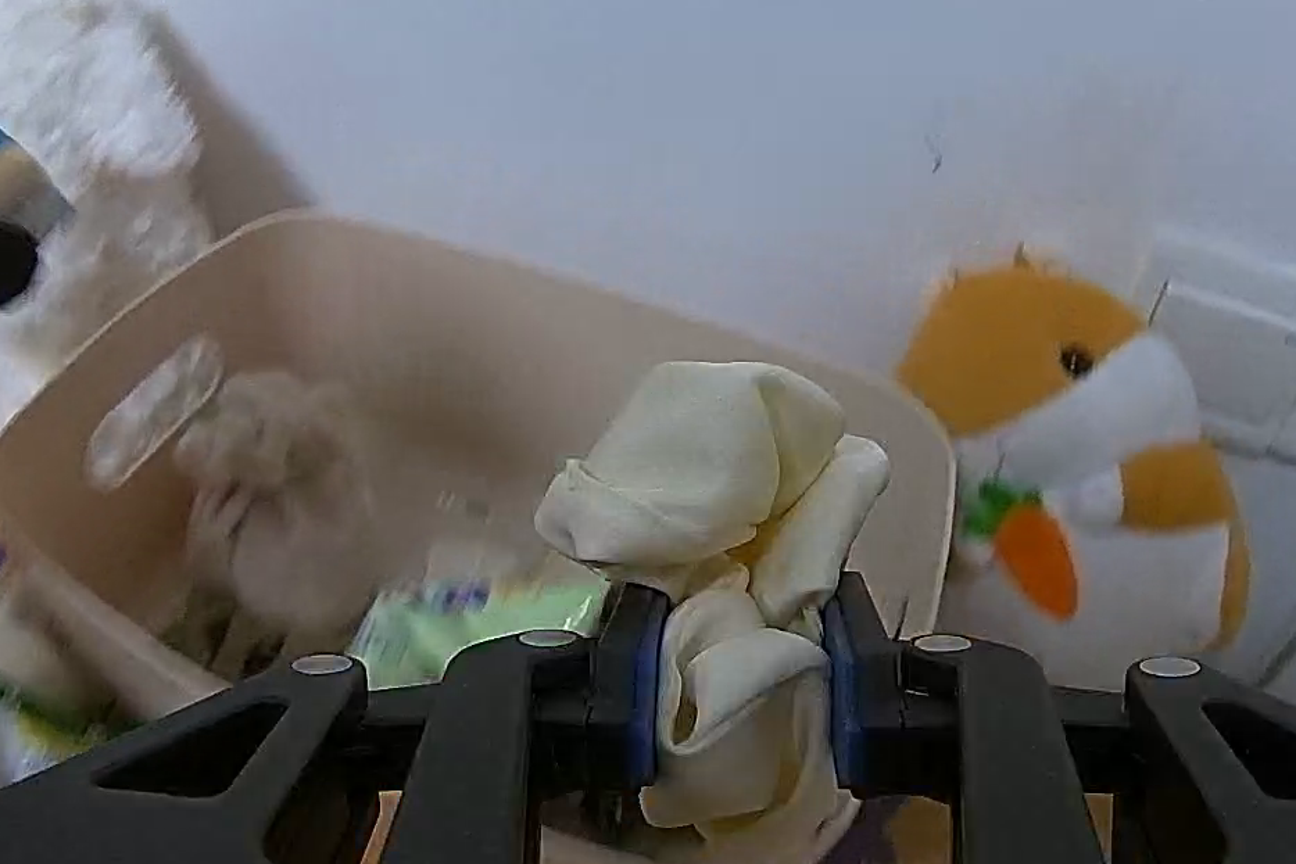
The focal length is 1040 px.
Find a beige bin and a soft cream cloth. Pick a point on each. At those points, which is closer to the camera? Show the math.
Beige bin: at (489, 372), depth: about 40.5 cm
Soft cream cloth: at (727, 491), depth: about 12.0 cm
Comparison: 12.0 < 40.5
Answer: soft cream cloth
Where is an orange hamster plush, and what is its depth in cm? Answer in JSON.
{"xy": [1098, 516], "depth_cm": 32.3}
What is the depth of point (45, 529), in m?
0.278
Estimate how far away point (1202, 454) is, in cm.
33.8
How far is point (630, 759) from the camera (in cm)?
9.2
